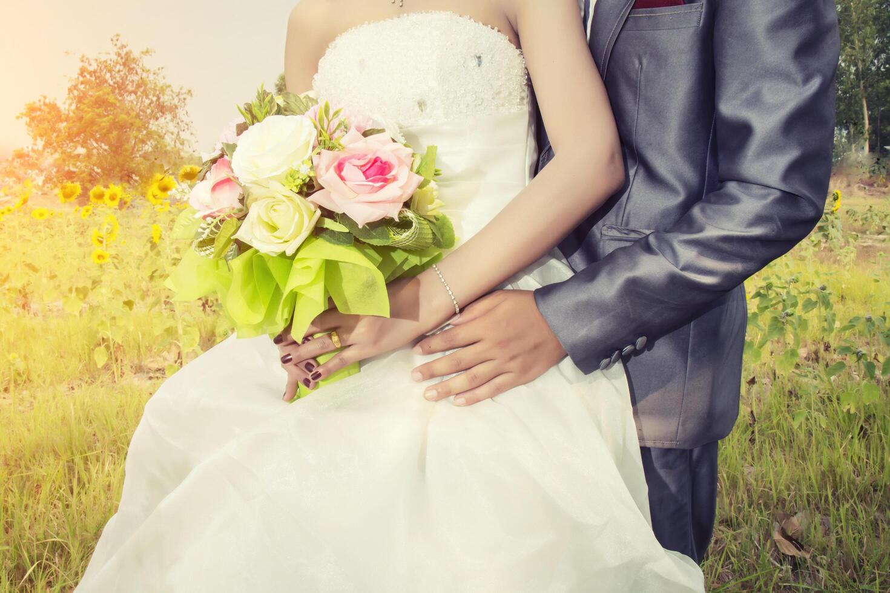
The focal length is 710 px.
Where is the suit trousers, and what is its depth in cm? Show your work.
Pixel: (683, 496)
Edges: (678, 449), (688, 556)
Span in the image = sqrt((688 - 678)^2 + (556 - 449)^2) = 107 px
True span: about 13.0 cm
Depth = focal length * true span / span in the image = 710 * 13.0 / 107 = 86.3 cm
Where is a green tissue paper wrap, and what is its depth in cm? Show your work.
Pixel: (298, 284)
Edges: (168, 287), (439, 258)
Span in the image = sqrt((439 - 168)^2 + (287 - 258)^2) = 273 px
True span: about 28.2 cm
Depth = focal length * true span / span in the image = 710 * 28.2 / 273 = 73.3 cm
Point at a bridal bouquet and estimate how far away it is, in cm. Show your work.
Pixel: (307, 218)
Edges: (171, 274), (438, 172)
Span in the image = sqrt((438 - 171)^2 + (274 - 172)^2) = 286 px
True span: about 29.2 cm
Depth = focal length * true span / span in the image = 710 * 29.2 / 286 = 72.5 cm
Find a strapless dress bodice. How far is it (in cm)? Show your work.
Pixel: (443, 102)
Edges: (358, 26), (527, 184)
Span in the image = sqrt((527 - 358)^2 + (184 - 26)^2) = 231 px
True span: about 29.6 cm
Depth = focal length * true span / span in the image = 710 * 29.6 / 231 = 91.0 cm
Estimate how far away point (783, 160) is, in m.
0.680
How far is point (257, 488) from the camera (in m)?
0.690
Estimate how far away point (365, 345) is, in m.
0.783
